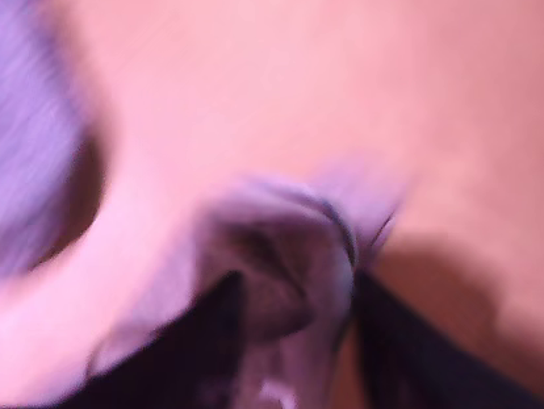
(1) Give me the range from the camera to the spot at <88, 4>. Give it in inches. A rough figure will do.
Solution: That's 9 inches.
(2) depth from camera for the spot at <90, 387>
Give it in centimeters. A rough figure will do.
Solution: The depth is 9 centimeters.
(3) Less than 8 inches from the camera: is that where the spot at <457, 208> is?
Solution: No
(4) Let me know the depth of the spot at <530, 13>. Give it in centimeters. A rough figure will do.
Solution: The camera is 26 centimeters from the spot at <530, 13>.
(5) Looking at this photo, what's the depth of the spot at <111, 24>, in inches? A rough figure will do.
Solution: About 9 inches.
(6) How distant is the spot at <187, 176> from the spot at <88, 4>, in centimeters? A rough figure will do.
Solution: roughly 8 centimeters
